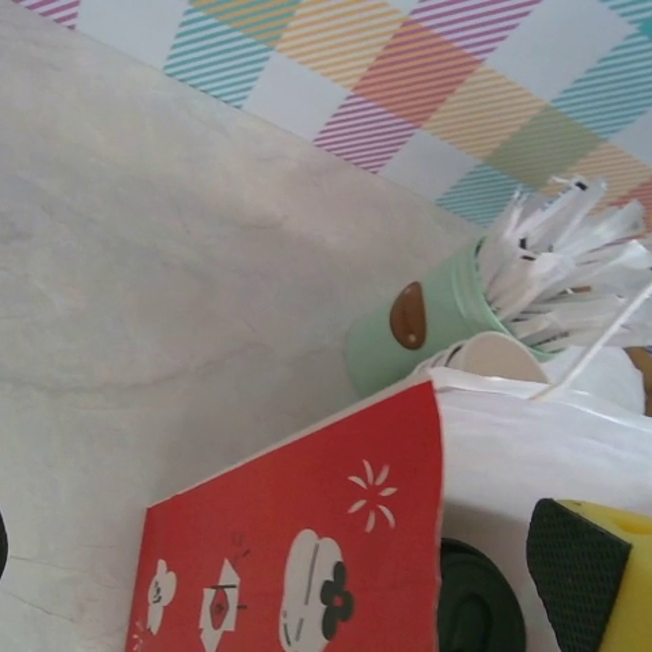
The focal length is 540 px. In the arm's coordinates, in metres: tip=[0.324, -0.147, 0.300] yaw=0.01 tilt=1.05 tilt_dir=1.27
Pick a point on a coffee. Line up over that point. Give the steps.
Coffee: at (469, 614)
Going straight down, the gripper lands at: (35, 601)
Error right in the image ≈ 0.206 m
Error up in the image ≈ -0.009 m
Image right, in the arm's axes = (cos(yaw), sin(yaw)) = (cos(0.01), sin(0.01)) = (1.000, 0.010)
Image up, in the arm's axes = (-sin(yaw), cos(yaw)) = (-0.010, 1.000)
Move = error right × image right + error up × image up = 0.206 × (1.000, 0.010) + (-0.009) × (-0.010, 1.000) = (0.206, -0.007) m
New position = tip + move = (0.324, -0.147) + (0.206, -0.007) = (0.530, -0.154) m
Distance to move = √(0.206² + (-0.007)²) = 0.206 m
Lined up already (within 0.02 m)? 0.206 ≥ 0.02, so no
